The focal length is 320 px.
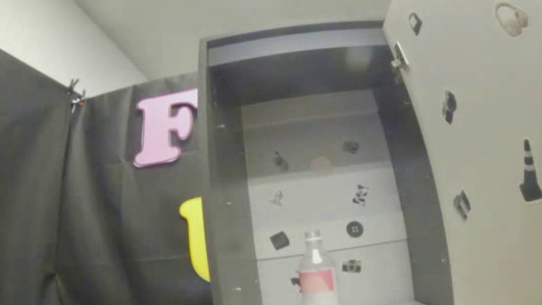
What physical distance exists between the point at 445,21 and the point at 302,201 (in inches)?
21.85

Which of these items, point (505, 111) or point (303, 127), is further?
point (303, 127)

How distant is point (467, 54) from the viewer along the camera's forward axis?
0.305 meters

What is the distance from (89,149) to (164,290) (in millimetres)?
725

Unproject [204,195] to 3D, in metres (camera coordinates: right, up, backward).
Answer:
(-0.101, -0.071, -0.458)

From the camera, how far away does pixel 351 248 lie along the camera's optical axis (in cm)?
67.3

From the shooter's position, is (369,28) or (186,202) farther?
(186,202)

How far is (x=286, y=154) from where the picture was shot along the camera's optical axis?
2.652ft

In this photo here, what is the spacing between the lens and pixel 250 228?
70.6 centimetres

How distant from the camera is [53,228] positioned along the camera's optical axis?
949mm

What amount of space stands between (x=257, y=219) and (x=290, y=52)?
0.442 metres

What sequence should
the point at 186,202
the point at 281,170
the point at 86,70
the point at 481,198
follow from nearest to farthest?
1. the point at 481,198
2. the point at 281,170
3. the point at 186,202
4. the point at 86,70

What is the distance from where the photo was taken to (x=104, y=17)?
2.153 meters

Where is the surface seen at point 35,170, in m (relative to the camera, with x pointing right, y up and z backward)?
(-0.912, -0.024, -0.969)

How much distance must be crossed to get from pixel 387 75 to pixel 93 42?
94.03 inches

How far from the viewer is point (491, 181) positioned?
287 millimetres

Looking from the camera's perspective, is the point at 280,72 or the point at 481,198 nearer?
the point at 481,198

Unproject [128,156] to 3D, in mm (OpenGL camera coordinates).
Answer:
(-542, 2, -1115)

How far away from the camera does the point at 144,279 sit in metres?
0.877

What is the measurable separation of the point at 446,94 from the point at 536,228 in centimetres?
23.8

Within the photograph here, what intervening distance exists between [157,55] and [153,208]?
2.326 metres

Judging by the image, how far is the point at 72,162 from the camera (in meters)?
1.123

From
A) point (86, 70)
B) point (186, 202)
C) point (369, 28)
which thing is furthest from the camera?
point (86, 70)
